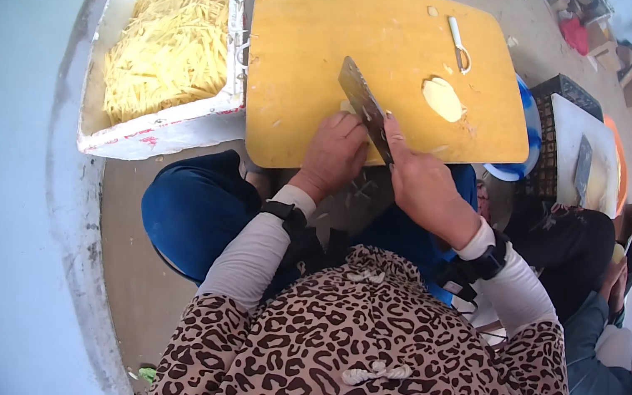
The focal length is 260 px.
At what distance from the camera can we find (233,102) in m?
0.41

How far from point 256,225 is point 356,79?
23.5 cm

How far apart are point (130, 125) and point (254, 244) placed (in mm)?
377

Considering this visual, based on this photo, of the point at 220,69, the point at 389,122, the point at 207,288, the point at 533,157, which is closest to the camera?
the point at 207,288

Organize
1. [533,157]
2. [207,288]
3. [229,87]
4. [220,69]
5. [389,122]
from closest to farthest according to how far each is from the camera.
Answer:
1. [207,288]
2. [389,122]
3. [229,87]
4. [220,69]
5. [533,157]

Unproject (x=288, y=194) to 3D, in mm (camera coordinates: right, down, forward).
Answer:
(-38, -4, 346)

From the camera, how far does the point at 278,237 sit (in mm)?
310

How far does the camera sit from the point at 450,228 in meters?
0.25

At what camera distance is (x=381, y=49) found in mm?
406

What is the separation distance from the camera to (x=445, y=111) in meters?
0.40

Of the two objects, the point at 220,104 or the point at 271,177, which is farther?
the point at 271,177

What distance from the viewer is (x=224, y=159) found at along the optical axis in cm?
50.4

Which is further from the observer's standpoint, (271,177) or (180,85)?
(271,177)

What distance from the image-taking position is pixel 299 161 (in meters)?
0.41

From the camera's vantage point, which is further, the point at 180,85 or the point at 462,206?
the point at 180,85

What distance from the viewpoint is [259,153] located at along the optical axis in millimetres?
405

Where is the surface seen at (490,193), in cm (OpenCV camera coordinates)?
(57.4, -0.6, 70.6)

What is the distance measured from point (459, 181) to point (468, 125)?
0.11m

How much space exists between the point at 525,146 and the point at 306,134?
0.49 metres

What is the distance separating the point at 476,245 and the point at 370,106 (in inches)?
8.85

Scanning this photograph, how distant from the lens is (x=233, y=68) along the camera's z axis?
1.305 ft

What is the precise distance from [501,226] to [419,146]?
0.56 m

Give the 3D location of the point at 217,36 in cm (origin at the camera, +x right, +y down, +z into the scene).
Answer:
(-21.1, -33.2, 43.0)
